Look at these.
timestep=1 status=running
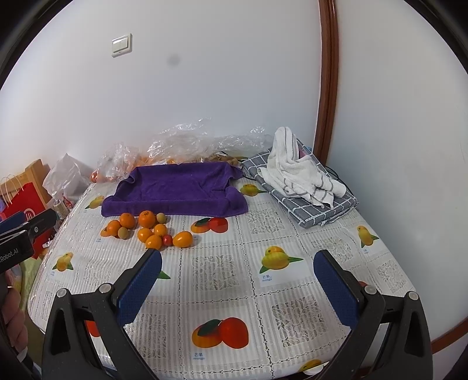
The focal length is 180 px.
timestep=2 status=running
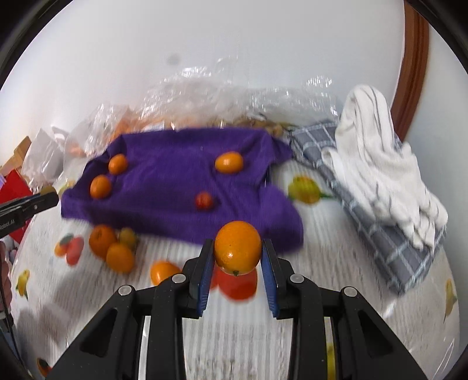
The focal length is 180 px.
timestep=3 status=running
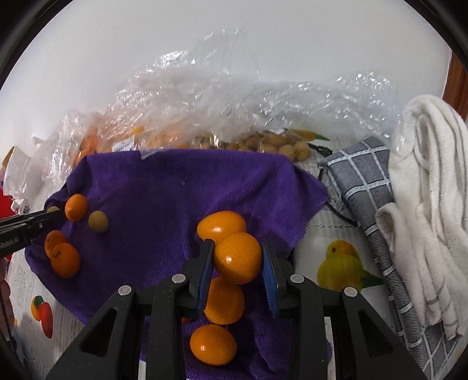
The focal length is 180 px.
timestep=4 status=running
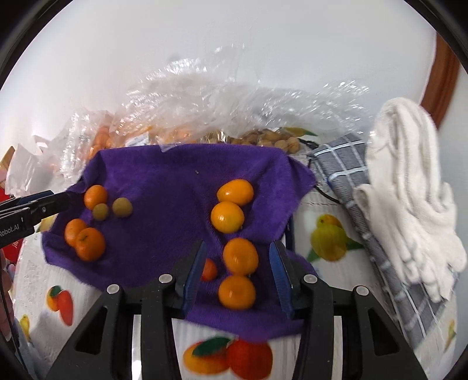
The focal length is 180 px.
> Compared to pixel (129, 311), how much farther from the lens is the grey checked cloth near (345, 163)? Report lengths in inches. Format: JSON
{"result_in": 6.0}
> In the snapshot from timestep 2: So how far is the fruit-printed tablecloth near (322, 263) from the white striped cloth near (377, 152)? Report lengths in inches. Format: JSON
{"result_in": 6.5}
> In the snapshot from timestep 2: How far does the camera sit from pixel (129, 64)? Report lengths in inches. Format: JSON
{"result_in": 11.8}
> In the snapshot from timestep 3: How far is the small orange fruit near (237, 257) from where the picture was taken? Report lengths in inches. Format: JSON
{"result_in": 3.9}
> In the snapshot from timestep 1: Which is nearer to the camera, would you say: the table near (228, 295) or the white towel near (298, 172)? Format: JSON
{"result": "table"}
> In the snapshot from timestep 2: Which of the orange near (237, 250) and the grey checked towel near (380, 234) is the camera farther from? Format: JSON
{"result": "grey checked towel"}
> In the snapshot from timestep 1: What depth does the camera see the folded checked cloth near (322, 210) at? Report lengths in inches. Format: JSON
{"result_in": 16.0}
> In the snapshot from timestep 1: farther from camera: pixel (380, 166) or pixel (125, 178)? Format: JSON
{"result": "pixel (125, 178)"}
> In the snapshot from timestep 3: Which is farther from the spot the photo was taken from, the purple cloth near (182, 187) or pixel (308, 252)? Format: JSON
{"result": "purple cloth near (182, 187)"}
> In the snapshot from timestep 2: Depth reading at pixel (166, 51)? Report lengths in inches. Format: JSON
{"result_in": 11.4}
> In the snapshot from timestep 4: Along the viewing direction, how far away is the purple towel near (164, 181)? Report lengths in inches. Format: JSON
{"result_in": 9.7}
